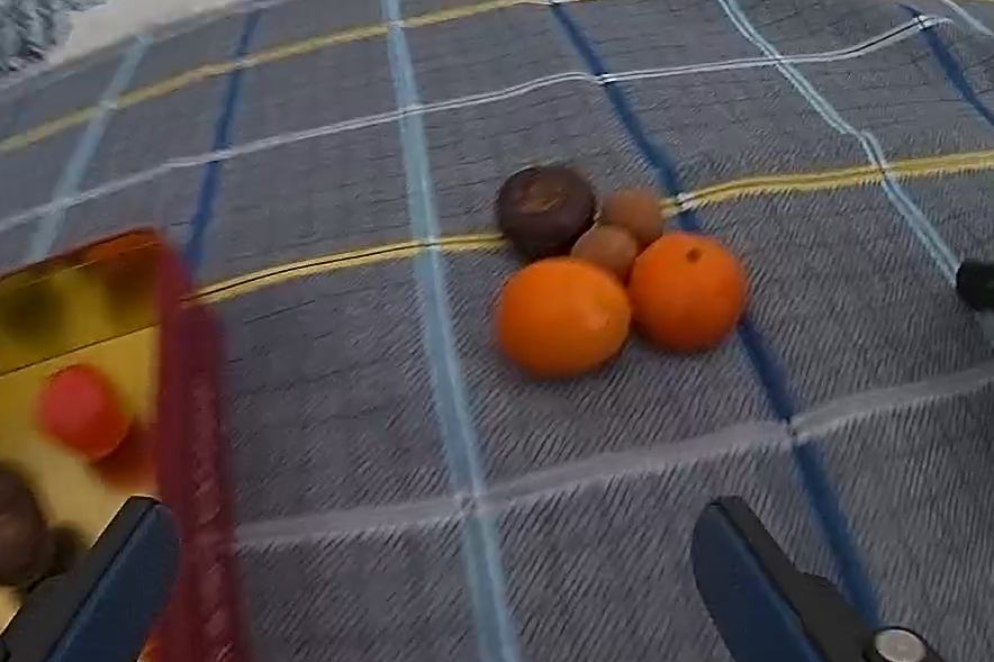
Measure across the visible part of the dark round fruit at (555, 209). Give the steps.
Actual span: about 3.9 cm
Opposite edges: (495, 220), (600, 201)
Span in the image = sqrt((600 - 495)^2 + (220 - 201)^2) = 107 px
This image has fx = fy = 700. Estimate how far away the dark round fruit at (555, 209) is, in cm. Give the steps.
Distance = focal length * actual span / span in the image = 700 * 3.9 / 107 = 25.5 cm
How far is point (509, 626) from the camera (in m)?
0.17
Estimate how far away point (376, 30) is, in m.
0.42
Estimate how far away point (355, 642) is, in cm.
17.3
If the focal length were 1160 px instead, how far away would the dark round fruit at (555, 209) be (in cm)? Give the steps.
Distance = focal length * actual span / span in the image = 1160 * 3.9 / 107 = 42.3 cm
